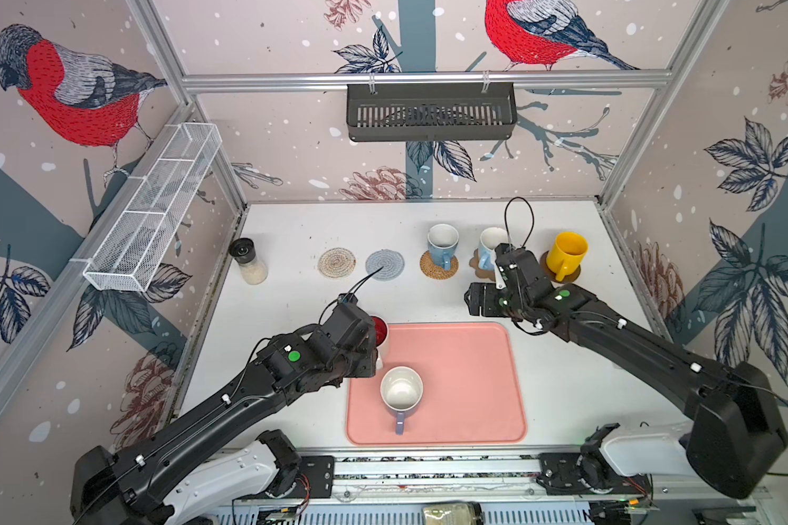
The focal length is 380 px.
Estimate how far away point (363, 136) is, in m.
0.937
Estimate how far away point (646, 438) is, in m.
0.559
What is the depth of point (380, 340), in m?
0.851
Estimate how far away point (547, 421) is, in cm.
81.6
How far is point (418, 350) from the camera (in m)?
0.908
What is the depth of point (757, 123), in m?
0.713
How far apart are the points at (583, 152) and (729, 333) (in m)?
0.588
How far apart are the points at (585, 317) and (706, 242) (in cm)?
49.7
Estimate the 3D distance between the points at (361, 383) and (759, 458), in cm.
65.9
